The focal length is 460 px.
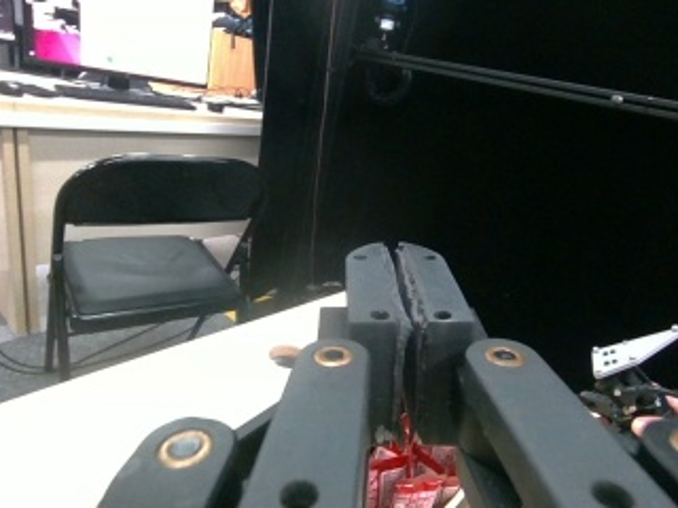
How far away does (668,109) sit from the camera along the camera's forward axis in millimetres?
1006

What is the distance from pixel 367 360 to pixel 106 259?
4.053ft

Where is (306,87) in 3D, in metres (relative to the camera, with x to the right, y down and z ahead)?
(-0.107, -0.547, 1.514)

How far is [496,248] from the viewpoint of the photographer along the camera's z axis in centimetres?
133.5

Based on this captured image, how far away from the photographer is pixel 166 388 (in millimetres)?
472

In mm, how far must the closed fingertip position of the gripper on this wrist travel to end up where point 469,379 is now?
45

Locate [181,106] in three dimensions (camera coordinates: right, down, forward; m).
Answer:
(-0.563, -0.526, 1.646)

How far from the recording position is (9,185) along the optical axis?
1.25 m

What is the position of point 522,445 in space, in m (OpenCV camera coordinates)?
(0.022, 0.023, 0.054)

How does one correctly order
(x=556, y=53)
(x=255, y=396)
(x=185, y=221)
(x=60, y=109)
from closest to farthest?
(x=255, y=396) < (x=185, y=221) < (x=556, y=53) < (x=60, y=109)

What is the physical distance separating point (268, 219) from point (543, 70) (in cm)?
98.3

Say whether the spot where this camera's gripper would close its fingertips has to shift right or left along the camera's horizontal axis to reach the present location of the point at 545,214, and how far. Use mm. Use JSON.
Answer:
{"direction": "right", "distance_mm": 546}

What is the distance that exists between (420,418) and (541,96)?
4.295ft

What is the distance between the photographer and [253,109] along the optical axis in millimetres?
1962

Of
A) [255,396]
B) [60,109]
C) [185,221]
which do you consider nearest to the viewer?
[255,396]

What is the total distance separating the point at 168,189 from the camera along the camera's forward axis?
955 millimetres

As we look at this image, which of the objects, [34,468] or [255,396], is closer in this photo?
[34,468]

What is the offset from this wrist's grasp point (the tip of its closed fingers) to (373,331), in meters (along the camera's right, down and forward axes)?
(-0.005, 0.006, -0.033)

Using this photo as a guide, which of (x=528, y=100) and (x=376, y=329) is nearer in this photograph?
(x=376, y=329)

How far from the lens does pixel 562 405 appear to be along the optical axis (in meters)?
0.06

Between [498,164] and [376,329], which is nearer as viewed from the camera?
[376,329]

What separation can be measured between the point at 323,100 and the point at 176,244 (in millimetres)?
662

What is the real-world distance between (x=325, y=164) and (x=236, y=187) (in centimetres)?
60.6

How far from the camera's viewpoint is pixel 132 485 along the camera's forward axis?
1.99 inches

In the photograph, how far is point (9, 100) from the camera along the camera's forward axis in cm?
118.0

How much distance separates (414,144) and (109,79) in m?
1.14

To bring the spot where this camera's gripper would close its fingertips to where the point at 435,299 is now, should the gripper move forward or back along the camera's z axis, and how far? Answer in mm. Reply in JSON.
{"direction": "back", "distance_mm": 27}
